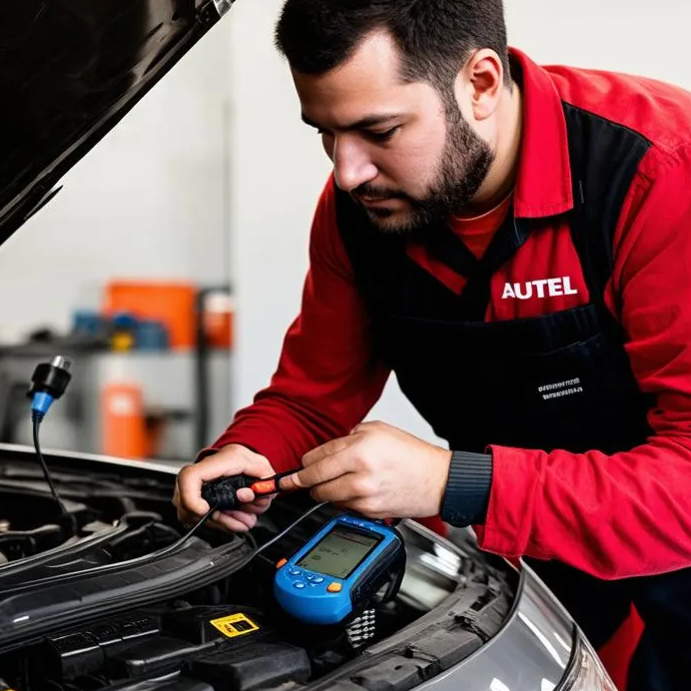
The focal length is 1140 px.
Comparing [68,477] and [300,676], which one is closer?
[300,676]

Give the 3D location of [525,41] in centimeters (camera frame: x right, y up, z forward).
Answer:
(61, 103, 395)

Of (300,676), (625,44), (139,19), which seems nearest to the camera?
(300,676)

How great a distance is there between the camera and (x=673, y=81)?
380 cm

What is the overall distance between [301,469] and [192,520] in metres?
0.20

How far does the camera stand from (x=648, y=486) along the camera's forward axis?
121 centimetres

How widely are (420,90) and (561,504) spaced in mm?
477

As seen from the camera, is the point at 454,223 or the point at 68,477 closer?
the point at 454,223

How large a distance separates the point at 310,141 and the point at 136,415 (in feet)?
6.75

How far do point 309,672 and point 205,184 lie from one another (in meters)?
5.83

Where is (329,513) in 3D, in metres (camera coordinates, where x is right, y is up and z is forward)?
(-0.02, -0.22, 1.50)

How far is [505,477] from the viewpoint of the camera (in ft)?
4.07

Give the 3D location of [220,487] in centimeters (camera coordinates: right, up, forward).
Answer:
(-15, -17, 138)

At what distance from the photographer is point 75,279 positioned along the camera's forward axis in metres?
6.26

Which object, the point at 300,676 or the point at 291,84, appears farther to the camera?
the point at 291,84

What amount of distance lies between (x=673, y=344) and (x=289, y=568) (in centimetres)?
50

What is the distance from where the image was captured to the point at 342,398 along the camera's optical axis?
5.62 feet

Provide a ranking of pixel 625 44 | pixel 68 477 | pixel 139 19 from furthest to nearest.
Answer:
pixel 625 44, pixel 68 477, pixel 139 19

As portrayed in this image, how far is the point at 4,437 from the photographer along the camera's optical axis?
17.0 feet

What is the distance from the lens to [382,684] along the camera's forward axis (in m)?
1.02

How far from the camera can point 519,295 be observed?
1.42 meters

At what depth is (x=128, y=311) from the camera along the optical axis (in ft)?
20.1

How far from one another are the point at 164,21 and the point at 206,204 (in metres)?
5.49
